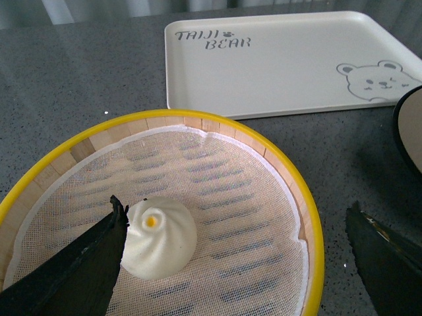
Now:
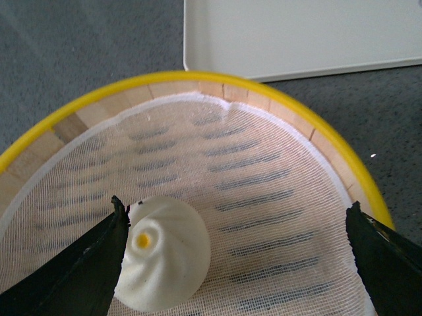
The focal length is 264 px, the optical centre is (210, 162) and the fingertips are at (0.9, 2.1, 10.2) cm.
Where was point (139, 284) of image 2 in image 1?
[148, 253]
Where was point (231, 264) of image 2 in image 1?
[212, 246]
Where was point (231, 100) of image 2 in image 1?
[207, 130]
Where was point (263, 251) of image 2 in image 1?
[234, 235]
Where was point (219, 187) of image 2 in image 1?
[200, 193]
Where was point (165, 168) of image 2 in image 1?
[157, 181]
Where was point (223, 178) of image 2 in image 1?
[202, 187]
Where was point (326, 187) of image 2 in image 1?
[276, 189]
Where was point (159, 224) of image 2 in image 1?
[161, 211]
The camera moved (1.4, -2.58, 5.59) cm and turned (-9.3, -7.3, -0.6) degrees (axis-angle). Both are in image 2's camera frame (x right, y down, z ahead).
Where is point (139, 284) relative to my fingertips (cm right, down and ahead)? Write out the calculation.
Same point in image 1: (148, 253)
Lens distortion: small
With the camera's turn undone = (148, 253) rotated by (9.3, 7.3, 0.6) degrees = (184, 205)
Disparity in y = 205 - 284 = -79 px
Pixels from centre = 205 - 162 = 43 px
Depth = (focal length * move down - pixels from centre * move ahead) / disparity = (264 * (-2.58) - 43 * 5.59) / (-79) = (-681.12 - 240.37) / (-79) = -921.49 / (-79) = 11.7 cm
Right of the camera = (x - centre x) * depth / focal length = (139 - 210) * 11.7 / 264 = -3.1 cm
Down from the camera = (y - centre y) * depth / focal length = (284 - 162) * 11.7 / 264 = 5.4 cm
From the fingertips = (right, down, depth) - fingertips = (-3.1, 5.4, 11.7) - (0.9, 2.1, 10.2) = (-4.0, 3.3, 1.5) cm
Would closing now pinch that exact spot? no
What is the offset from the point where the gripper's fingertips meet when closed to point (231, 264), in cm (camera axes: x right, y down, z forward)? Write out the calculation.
Same point in image 1: (212, 246)
Lens distortion: small
With the camera's turn undone = (212, 246) rotated by (9.3, 7.3, 0.6) degrees = (245, 201)
Disparity in y = 201 - 264 = -63 px
Pixels from centre = 201 - 162 = 39 px
Depth = (focal length * move down - pixels from centre * move ahead) / disparity = (264 * (-2.58) - 39 * 5.59) / (-63) = (-681.12 - 218.01) / (-63) = -899.13 / (-63) = 14.3 cm
Right of the camera = (x - centre x) * depth / focal length = (231 - 210) * 14.3 / 264 = 1.1 cm
Down from the camera = (y - centre y) * depth / focal length = (264 - 162) * 14.3 / 264 = 5.5 cm
From the fingertips = (right, down, depth) - fingertips = (1.1, 5.5, 14.3) - (0.9, 2.1, 10.2) = (0.2, 3.4, 4.1) cm
Would closing now pinch that exact spot? no
